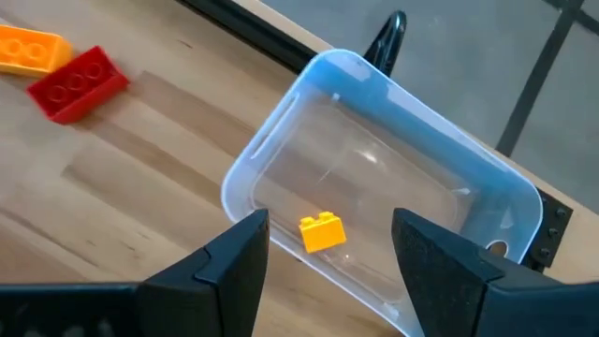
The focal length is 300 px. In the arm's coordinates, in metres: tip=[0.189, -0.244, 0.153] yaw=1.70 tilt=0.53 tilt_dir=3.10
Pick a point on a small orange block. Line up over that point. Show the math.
Small orange block: pixel (323, 233)
Going straight down, the gripper lands at: (301, 219)
Error right in the picture ≈ 0.016 m
Error up in the picture ≈ -0.011 m
Picture right, in the arm's axes = (cos(yaw), sin(yaw)) = (cos(1.70), sin(1.70)) = (-0.129, 0.992)
Picture up, in the arm's axes = (-sin(yaw), cos(yaw)) = (-0.992, -0.129)
Move = error right · picture right + error up · picture up = 0.016 · (-0.129, 0.992) + (-0.011) · (-0.992, -0.129) = (0.009, 0.017) m
New position = tip + move = (0.189, -0.244) + (0.009, 0.017) = (0.198, -0.227) m
Length of the move = √(0.009² + 0.017²) = 0.019 m
Lined up already (within 0.02 m)? 0.019 < 0.02, so yes
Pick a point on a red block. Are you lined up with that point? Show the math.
Red block: pixel (88, 80)
Going straight down, the gripper lands at: (301, 219)
Error right in the picture ≈ -0.175 m
Error up in the picture ≈ 0.110 m
Picture right, in the arm's axes = (cos(yaw), sin(yaw)) = (cos(1.70), sin(1.70)) = (-0.129, 0.992)
Picture up, in the arm's axes = (-sin(yaw), cos(yaw)) = (-0.992, -0.129)
Move = error right · picture right + error up · picture up = -0.175 · (-0.129, 0.992) + 0.110 · (-0.992, -0.129) = (-0.087, -0.188) m
New position = tip + move = (0.189, -0.244) + (-0.087, -0.188) = (0.102, -0.432) m
Length of the move = √((-0.087)² + (-0.188)²) = 0.207 m
Lined up (within 0.02 m)? 0.207 ≥ 0.02, so no
